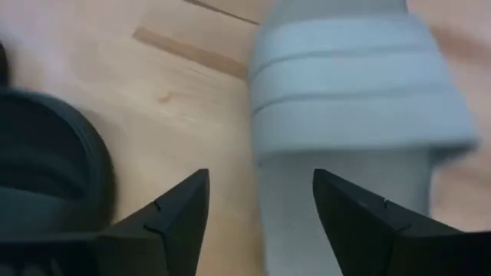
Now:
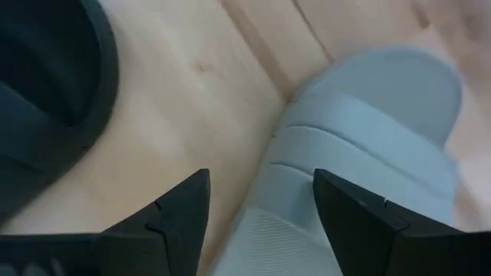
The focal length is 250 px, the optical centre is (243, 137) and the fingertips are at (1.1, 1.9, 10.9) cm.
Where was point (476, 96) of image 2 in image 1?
out of view
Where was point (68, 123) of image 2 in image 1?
[79, 196]
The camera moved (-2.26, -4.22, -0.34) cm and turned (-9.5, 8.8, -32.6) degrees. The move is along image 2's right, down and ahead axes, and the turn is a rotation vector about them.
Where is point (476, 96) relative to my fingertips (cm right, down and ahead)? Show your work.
Match in image 1: out of view, so can't triangulate
Depth by eye: about 19.5 cm
Right of the camera: about 18.5 cm
Down from the camera: about -3.2 cm
Offset = (right, down, depth) - fingertips = (18.5, -3.2, 19.5) - (1.1, 1.9, 10.9) = (17.4, -5.1, 8.6) cm
Would the fingertips close on that exact spot? no
